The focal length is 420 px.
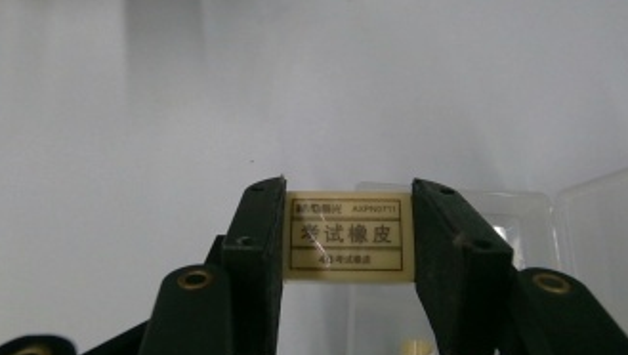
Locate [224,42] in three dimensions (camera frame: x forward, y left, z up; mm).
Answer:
(212, 46, 69)

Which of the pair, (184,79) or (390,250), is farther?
(184,79)

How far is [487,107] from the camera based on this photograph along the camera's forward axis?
0.194m

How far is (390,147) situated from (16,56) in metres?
0.196

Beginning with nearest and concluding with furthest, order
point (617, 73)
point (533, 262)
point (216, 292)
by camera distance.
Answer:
point (216, 292) < point (533, 262) < point (617, 73)

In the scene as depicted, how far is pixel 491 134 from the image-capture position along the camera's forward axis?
0.616ft

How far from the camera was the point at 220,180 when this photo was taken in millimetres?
180

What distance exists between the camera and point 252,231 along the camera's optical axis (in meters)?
0.073

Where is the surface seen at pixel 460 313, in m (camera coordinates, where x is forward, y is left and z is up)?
(0.068, -0.024, -0.022)

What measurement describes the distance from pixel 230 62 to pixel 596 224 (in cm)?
17.8

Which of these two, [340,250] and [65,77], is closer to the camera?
[340,250]

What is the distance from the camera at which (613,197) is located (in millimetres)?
168

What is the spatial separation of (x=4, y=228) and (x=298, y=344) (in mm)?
134

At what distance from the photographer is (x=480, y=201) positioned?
17.4 centimetres

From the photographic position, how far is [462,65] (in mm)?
204

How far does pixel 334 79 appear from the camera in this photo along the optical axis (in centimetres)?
20.2

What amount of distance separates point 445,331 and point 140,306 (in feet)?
0.417

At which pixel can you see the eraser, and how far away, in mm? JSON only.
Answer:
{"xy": [348, 235], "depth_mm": 85}
